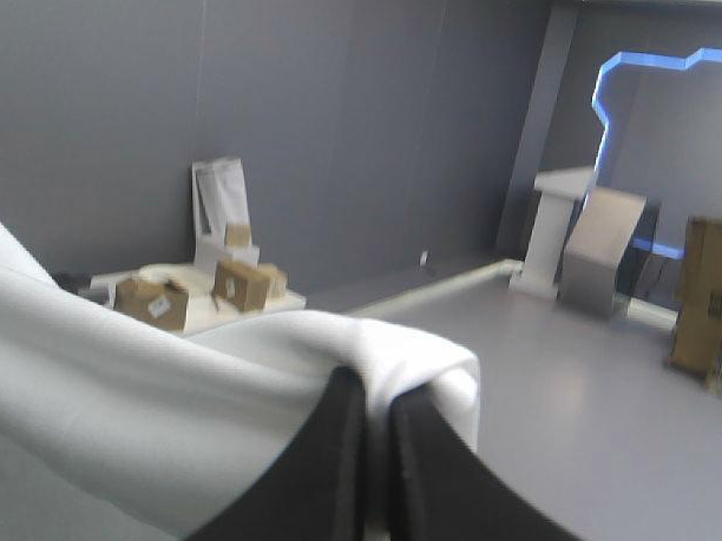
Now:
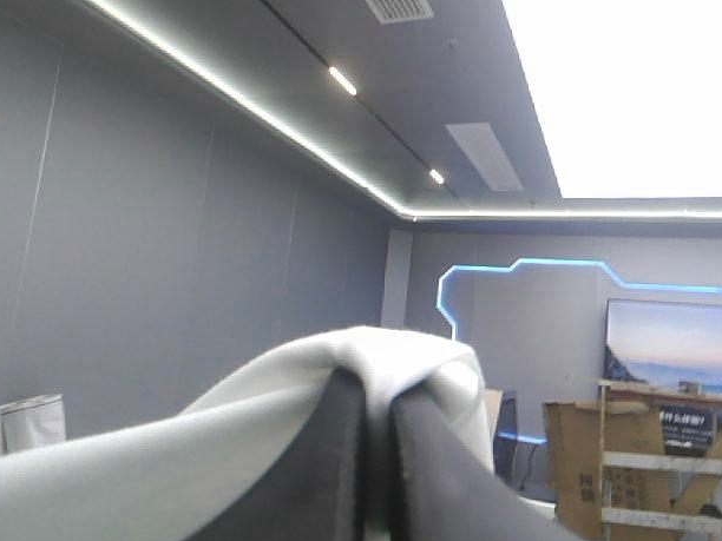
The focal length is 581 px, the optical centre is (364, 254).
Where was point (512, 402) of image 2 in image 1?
[654, 214]
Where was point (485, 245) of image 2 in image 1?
[664, 35]
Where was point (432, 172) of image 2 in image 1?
out of view
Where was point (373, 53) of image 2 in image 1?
out of view
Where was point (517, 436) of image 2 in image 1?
[652, 245]
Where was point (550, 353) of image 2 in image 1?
[711, 164]
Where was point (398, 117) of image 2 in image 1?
out of view
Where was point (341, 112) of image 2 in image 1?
out of view
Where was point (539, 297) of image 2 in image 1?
[715, 101]
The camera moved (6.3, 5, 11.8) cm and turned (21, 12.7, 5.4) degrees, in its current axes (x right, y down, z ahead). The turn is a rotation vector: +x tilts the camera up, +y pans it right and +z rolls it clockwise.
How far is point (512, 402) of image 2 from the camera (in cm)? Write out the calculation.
In image 1: (654, 214)
Lens distortion: small
Corrected for the turn = (654, 214) rotated by (-21, -12.7, -5.4) degrees = (518, 407)
Shift in x = 518 - 512 = 6 px, too small to triangulate
Depth by eye ≈ 513.0 cm
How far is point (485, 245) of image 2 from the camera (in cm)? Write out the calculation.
In image 1: (664, 35)
Lens distortion: small
Corrected for the turn = (664, 35) rotated by (-21, -12.7, -5.4) degrees = (492, 248)
Shift in x = 492 - 485 = 7 px, too small to triangulate
Depth by eye ≈ 577.6 cm
